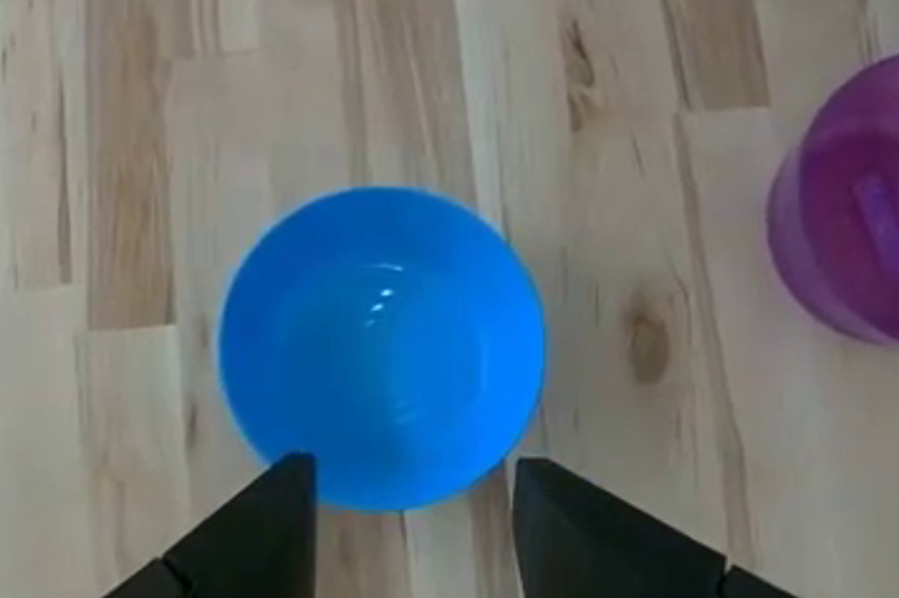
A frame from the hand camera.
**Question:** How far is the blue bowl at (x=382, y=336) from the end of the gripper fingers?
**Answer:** The blue bowl is 9 inches away.

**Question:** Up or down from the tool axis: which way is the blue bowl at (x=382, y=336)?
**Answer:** Move down.

